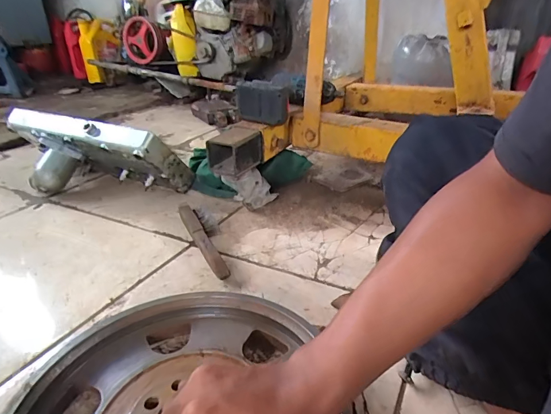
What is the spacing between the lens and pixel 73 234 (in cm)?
73.5

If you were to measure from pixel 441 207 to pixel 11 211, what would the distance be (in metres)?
0.822

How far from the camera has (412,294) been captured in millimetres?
304

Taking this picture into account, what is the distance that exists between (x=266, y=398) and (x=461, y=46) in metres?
0.818

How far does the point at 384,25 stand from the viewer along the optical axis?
1.434m

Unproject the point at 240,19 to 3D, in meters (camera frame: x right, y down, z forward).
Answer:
(-0.126, -0.689, 1.451)

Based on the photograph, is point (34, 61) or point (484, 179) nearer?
point (484, 179)

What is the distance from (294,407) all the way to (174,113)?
1447 millimetres

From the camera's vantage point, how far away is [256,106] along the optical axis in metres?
0.804

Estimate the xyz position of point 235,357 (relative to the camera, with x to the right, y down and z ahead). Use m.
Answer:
(-0.045, 0.170, 0.446)

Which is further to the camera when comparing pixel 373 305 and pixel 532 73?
pixel 532 73

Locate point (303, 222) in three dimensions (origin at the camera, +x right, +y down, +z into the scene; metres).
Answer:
(0.058, 0.032, 0.781)

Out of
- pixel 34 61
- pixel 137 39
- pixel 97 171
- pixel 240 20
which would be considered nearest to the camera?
pixel 97 171

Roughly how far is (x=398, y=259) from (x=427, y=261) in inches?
0.89

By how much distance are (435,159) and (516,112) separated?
153 millimetres

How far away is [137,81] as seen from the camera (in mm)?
1840

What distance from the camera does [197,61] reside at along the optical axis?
158.2cm

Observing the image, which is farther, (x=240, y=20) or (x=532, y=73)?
(x=240, y=20)

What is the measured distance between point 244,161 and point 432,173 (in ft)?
1.268

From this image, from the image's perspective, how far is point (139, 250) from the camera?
687 millimetres

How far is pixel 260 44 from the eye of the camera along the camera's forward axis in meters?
1.519

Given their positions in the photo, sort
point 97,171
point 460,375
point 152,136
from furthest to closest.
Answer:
point 97,171 > point 152,136 > point 460,375

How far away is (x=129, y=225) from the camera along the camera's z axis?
765mm
